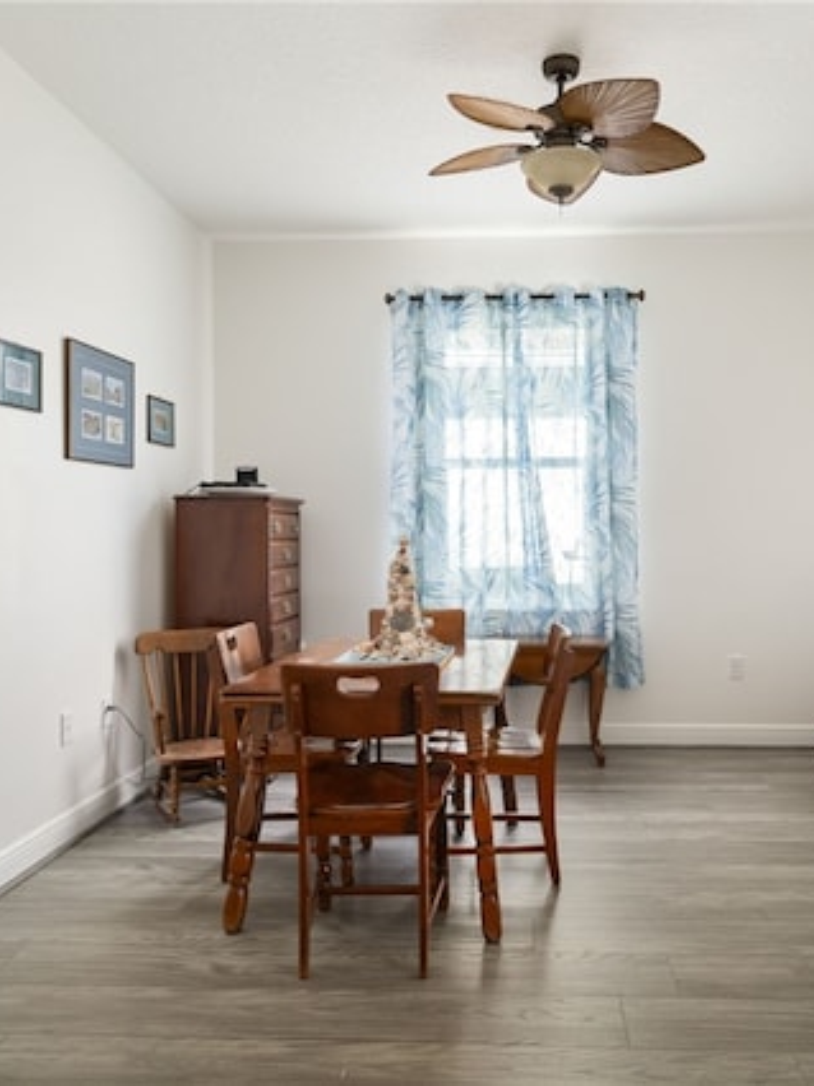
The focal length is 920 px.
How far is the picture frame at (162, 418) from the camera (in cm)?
461.7
